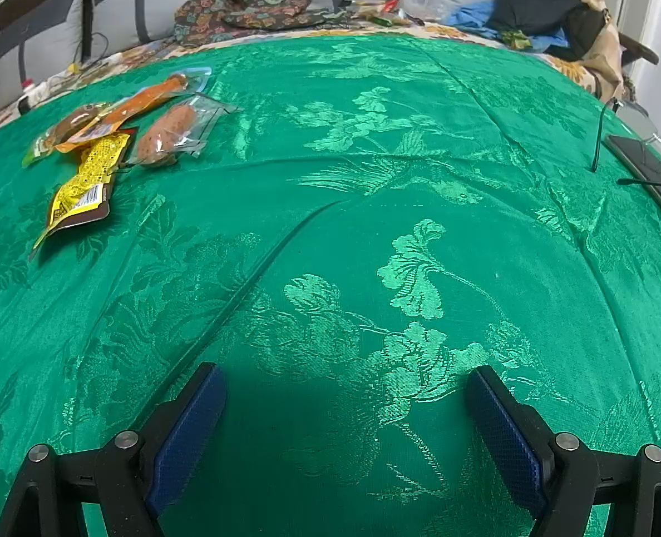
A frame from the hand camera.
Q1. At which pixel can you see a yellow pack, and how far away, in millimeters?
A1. <80, 188>, 185 millimetres

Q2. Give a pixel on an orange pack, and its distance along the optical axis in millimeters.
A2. <142, 104>, 262 millimetres

